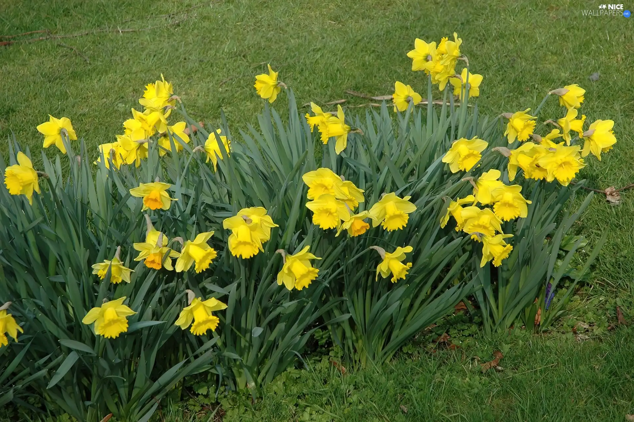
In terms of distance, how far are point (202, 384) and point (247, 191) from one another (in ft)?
2.43

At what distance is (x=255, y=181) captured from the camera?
2141 millimetres

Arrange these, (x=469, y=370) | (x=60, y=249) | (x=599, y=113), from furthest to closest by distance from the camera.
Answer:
1. (x=599, y=113)
2. (x=469, y=370)
3. (x=60, y=249)

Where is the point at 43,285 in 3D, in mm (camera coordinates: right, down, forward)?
(-884, 239, 1939)

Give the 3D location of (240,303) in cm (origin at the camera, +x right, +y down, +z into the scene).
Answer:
(-27, 33, 212)

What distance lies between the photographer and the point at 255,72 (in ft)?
16.1

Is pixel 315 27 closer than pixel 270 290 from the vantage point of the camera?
No

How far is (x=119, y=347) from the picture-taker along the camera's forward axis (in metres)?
1.94

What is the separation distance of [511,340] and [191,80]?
3.44m

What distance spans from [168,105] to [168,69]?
2.74 meters

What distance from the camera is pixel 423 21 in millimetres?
5316

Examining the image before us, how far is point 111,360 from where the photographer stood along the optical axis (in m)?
1.93

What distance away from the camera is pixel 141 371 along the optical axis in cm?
198

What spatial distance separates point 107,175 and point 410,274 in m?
1.18

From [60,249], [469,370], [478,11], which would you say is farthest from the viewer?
[478,11]

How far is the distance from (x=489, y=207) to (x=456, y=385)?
72 centimetres

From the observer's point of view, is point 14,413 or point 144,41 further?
point 144,41

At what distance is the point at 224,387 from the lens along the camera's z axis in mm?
2260

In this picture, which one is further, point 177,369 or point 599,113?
point 599,113

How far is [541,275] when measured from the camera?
2.32 meters

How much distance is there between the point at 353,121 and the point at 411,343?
119cm

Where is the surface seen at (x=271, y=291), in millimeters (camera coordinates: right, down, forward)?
(-156, 279, 2068)

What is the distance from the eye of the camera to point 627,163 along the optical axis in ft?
11.1
